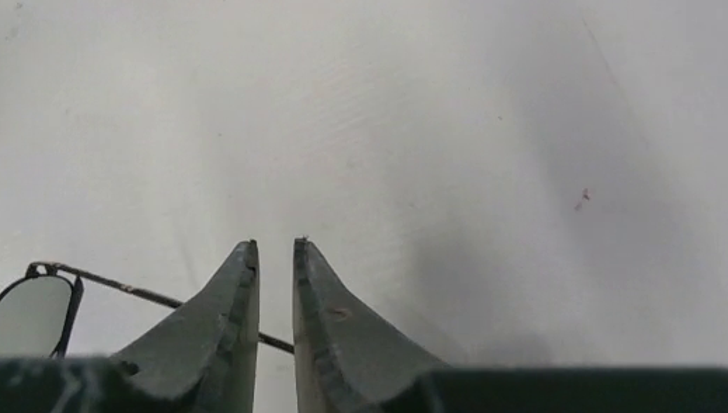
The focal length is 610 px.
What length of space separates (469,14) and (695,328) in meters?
0.186

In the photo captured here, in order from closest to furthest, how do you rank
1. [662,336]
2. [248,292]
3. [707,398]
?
[707,398], [248,292], [662,336]

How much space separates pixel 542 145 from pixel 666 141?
0.056 metres

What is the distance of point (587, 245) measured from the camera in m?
0.314

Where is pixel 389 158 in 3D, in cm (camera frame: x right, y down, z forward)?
(1.2, -2.7, 33.4)

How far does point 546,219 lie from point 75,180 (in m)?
0.286

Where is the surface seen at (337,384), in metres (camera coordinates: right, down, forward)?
(-0.003, 0.019, 0.067)

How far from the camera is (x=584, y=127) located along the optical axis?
31.7cm

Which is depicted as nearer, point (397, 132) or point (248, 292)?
point (248, 292)

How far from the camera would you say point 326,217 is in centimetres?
34.0

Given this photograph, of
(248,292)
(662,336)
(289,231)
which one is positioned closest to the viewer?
(248,292)

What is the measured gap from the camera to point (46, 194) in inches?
14.95

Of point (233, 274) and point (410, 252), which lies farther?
point (410, 252)

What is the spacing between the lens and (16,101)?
15.30 inches

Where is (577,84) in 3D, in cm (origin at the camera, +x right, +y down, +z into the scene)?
(10.5, -6.2, 31.8)

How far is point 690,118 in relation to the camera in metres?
0.308

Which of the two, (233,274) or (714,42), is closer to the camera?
(233,274)

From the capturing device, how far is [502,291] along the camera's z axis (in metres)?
0.320

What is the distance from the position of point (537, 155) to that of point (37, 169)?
31.3cm

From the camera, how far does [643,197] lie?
311mm

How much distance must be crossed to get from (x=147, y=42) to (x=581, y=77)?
253 millimetres

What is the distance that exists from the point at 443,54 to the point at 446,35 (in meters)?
0.010

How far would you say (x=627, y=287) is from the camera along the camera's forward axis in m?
0.310
